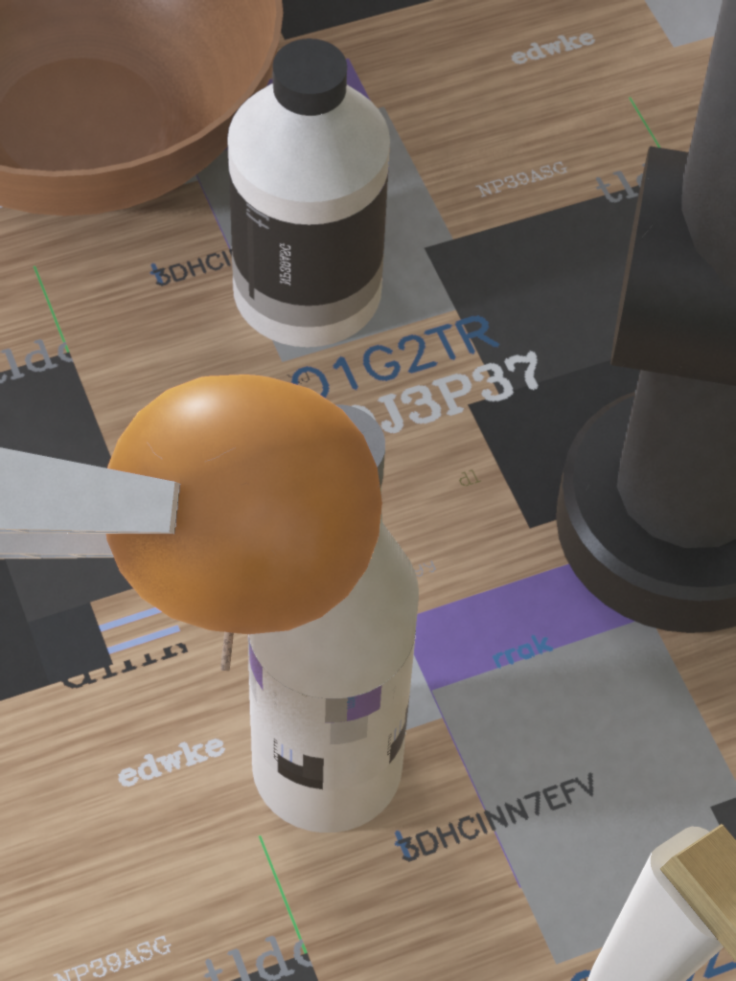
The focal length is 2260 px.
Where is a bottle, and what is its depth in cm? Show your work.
Pixel: (308, 200)
Opposite edges: (230, 192), (386, 192)
Apparent size = 386 − 230 = 156 px
True size ≈ 6.6 cm
Distance = focal length × true size ÷ apparent size = 2260 × 6.6 ÷ 156 = 95.6 cm
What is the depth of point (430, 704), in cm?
92.0
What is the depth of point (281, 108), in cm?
91.9
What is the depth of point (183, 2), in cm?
108.9
